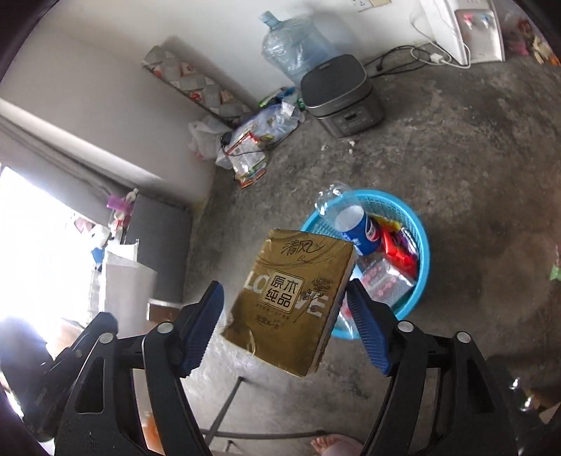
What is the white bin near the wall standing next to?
The bin near the wall is black, not white, and it stands next to a large clear plastic water bottle.

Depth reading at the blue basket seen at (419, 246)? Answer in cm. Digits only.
28.1

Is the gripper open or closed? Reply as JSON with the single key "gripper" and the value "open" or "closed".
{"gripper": "open"}

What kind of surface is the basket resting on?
It is resting on a bare, dark grey floor that looks like concrete.

